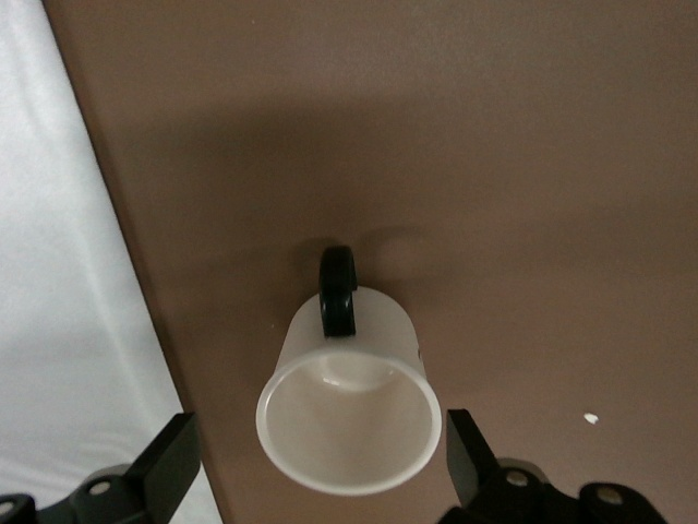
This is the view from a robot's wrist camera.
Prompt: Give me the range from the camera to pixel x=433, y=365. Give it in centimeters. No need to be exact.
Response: 30 cm.

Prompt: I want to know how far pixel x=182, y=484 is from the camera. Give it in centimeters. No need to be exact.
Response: 13 cm.

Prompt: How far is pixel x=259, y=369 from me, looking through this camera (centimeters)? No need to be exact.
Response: 31 cm.

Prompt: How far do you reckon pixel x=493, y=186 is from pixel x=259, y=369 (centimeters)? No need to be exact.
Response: 20 cm.

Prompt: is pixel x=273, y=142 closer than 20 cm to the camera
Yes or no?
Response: No.

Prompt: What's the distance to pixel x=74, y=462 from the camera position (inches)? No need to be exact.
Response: 14 in.

